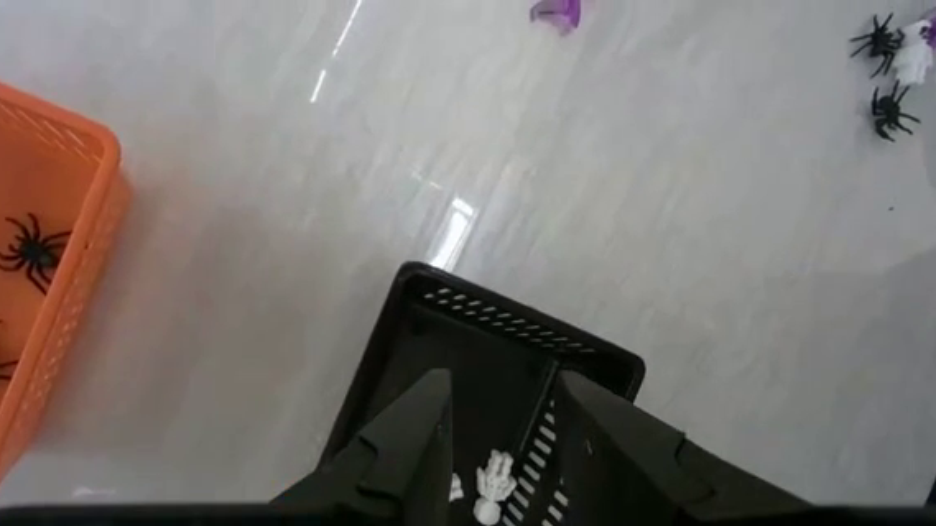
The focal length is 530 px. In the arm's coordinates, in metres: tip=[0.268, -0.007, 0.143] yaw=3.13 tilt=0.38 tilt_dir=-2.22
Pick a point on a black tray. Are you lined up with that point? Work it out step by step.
Black tray: pixel (449, 326)
Spot straight below the gripper: (410, 328)
Error right in the image ≈ 0.018 m
Error up in the image ≈ 0.001 m
Image right, in the arm's axes = (cos(yaw), sin(yaw)) = (cos(3.13), sin(3.13)) = (-1.000, 0.012)
Image up, in the arm's axes = (-sin(yaw), cos(yaw)) = (-0.012, -1.000)
Move = error right · image right + error up · image up = 0.018 · (-1.000, 0.012) + 0.001 · (-0.012, -1.000) = (-0.018, -0.001) m
Goal = tip + move = (0.268, -0.007) + (-0.018, -0.001) = (0.250, -0.008) m
Length of the move = √((-0.018)² + (-0.001)²) = 0.018 m
Lined up (within 0.02 m)? 0.018 < 0.02, so yes
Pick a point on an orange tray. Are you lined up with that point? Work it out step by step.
Orange tray: pixel (22, 158)
Spot straight below the gripper: (410, 328)
Error right in the image ≈ -0.154 m
Error up in the image ≈ 0.072 m
Image right, in the arm's axes = (cos(yaw), sin(yaw)) = (cos(3.13), sin(3.13)) = (-1.000, 0.012)
Image up, in the arm's axes = (-sin(yaw), cos(yaw)) = (-0.012, -1.000)
Move = error right · image right + error up · image up = -0.154 · (-1.000, 0.012) + 0.072 · (-0.012, -1.000) = (0.153, -0.074) m
Goal = tip + move = (0.268, -0.007) + (0.153, -0.074) = (0.421, -0.081) m
Length of the move = √(0.153² + (-0.074)²) = 0.170 m
Lined up (within 0.02 m)? 0.170 ≥ 0.02, so no
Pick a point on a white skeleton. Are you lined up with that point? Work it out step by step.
White skeleton: pixel (497, 484)
Spot straight below the gripper: (410, 328)
Error right in the image ≈ 0.040 m
Error up in the image ≈ -0.076 m
Image right, in the arm's axes = (cos(yaw), sin(yaw)) = (cos(3.13), sin(3.13)) = (-1.000, 0.012)
Image up, in the arm's axes = (-sin(yaw), cos(yaw)) = (-0.012, -1.000)
Move = error right · image right + error up · image up = 0.040 · (-1.000, 0.012) + (-0.076) · (-0.012, -1.000) = (-0.039, 0.076) m
Goal = tip + move = (0.268, -0.007) + (-0.039, 0.076) = (0.229, 0.069) m
Length of the move = √((-0.039)² + 0.076²) = 0.085 m
Lined up (within 0.02 m)? 0.085 ≥ 0.02, so no
